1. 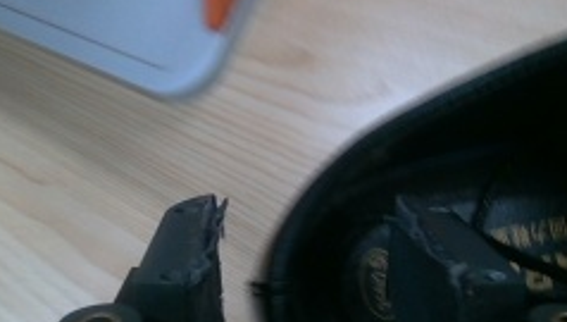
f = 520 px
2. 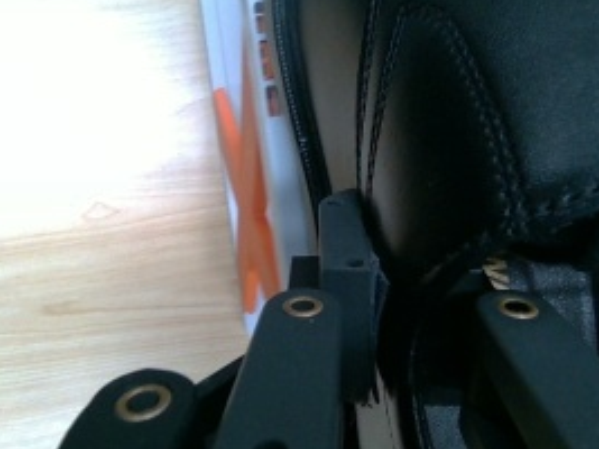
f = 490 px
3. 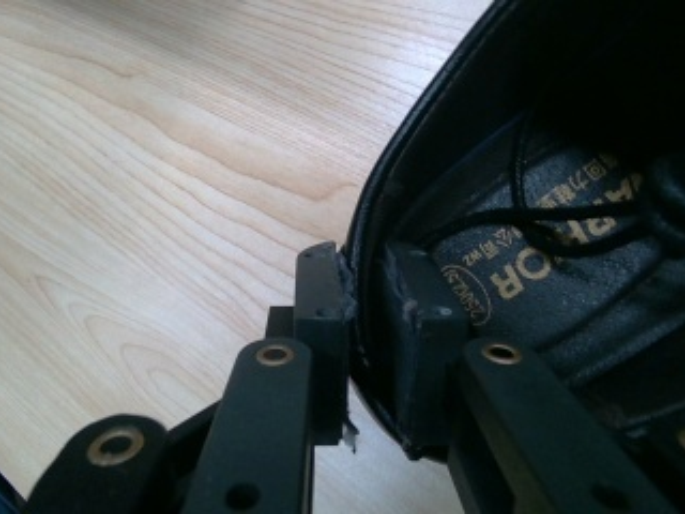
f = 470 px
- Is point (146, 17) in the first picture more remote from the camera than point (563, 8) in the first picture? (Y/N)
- Y
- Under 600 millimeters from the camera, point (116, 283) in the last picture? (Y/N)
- Y
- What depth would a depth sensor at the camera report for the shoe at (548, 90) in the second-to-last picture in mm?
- It's roughly 67 millimeters from the lens.
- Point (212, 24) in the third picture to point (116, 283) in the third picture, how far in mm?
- My estimate is 138 millimeters.
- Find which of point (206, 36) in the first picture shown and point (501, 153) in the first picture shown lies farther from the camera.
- Point (206, 36) in the first picture shown, it's more distant.
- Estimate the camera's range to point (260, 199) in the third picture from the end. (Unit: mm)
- The camera is 197 millimeters from point (260, 199) in the third picture from the end.
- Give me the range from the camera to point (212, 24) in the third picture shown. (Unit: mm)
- I'd estimate 213 millimeters.
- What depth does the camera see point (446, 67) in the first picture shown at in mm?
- Somewhere near 188 millimeters.
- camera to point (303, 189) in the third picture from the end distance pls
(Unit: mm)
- That's 191 millimeters.
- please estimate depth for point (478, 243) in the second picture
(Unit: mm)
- Depth: 72 millimeters.
